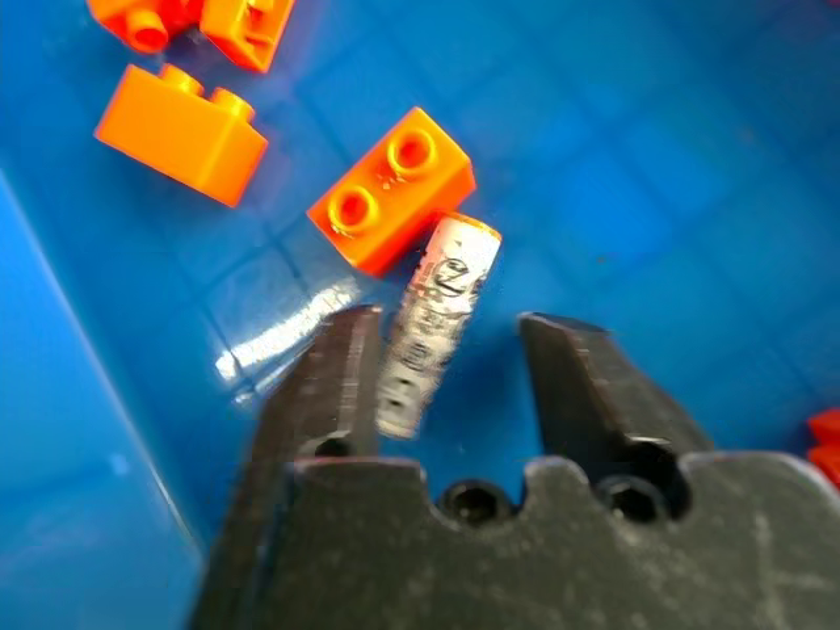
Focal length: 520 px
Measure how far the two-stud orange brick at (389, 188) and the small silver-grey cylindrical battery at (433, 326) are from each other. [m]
0.029m
